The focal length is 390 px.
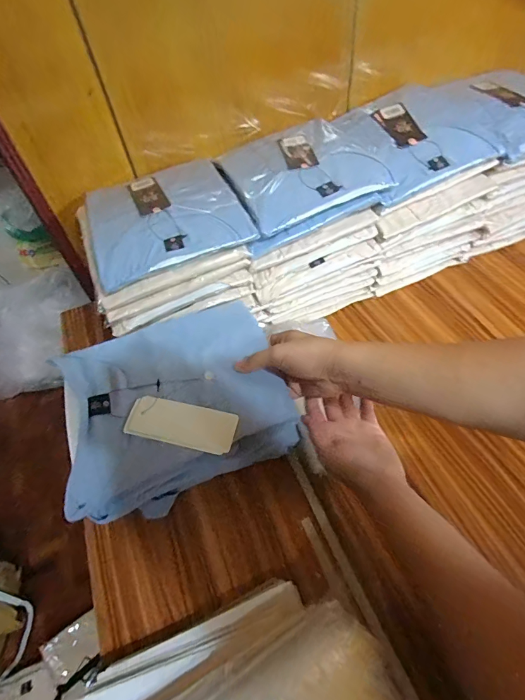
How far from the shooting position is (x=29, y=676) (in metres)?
1.020

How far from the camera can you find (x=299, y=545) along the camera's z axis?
19.10 inches

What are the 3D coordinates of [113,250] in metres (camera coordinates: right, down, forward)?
(-0.197, -0.131, 0.511)

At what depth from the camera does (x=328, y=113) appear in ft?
2.327

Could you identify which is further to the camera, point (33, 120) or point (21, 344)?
point (21, 344)

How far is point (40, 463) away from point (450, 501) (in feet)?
5.229

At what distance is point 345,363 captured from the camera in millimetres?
408

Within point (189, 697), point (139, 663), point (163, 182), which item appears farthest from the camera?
point (163, 182)

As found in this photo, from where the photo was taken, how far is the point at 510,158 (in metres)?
0.593

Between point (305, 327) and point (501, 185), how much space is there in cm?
40.7

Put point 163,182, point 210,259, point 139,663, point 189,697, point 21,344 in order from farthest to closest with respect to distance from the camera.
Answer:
point 21,344 → point 163,182 → point 210,259 → point 139,663 → point 189,697

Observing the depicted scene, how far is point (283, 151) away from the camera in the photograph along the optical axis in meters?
0.607

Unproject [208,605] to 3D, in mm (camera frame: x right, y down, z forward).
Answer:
(-61, 290, 443)

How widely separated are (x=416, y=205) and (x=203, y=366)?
432 mm

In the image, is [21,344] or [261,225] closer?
[261,225]

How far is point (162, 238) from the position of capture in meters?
0.517

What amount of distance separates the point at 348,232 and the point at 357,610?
19.63 inches

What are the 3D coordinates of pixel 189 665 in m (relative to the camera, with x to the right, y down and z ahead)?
(-0.070, 0.302, 0.373)

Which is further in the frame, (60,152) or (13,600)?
(13,600)

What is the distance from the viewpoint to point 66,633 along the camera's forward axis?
1059 millimetres

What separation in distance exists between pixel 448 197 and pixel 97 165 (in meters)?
0.561

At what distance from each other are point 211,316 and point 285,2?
52.0cm

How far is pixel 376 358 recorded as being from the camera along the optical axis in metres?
0.398
